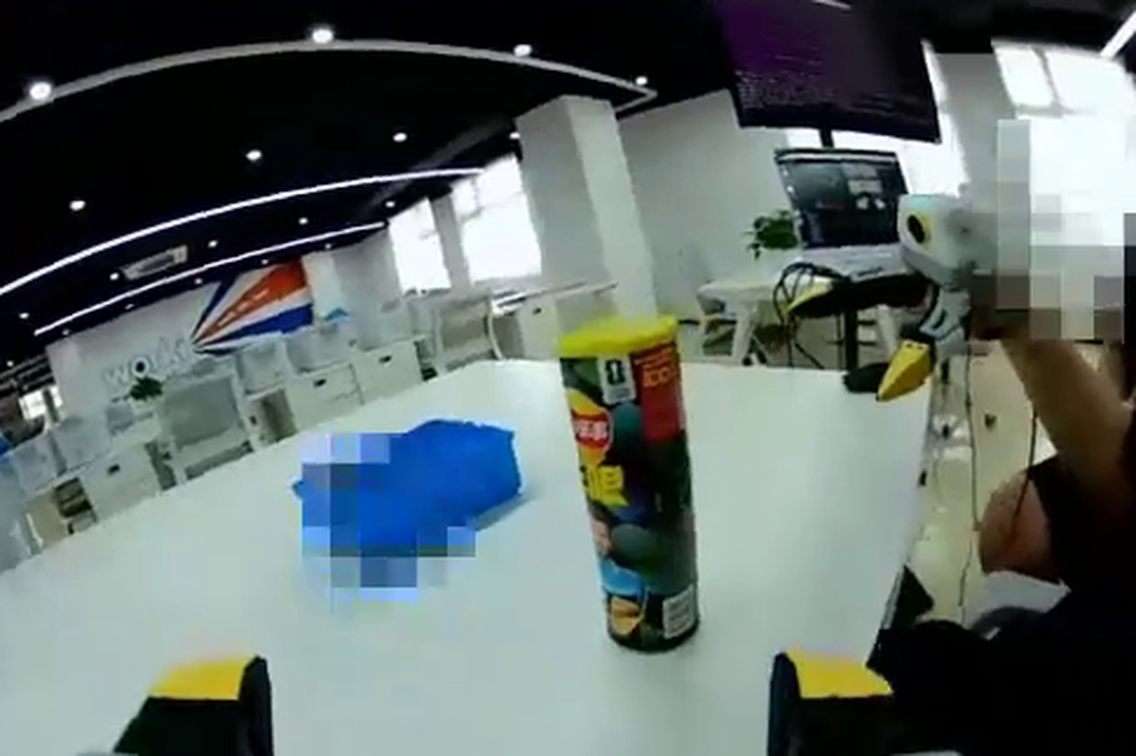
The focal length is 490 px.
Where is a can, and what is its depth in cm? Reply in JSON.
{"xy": [621, 361], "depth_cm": 24.1}
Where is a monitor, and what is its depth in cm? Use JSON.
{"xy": [844, 195], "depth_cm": 78.9}
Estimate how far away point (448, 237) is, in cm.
574.4
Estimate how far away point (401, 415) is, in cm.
107.3
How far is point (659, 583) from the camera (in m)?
0.281
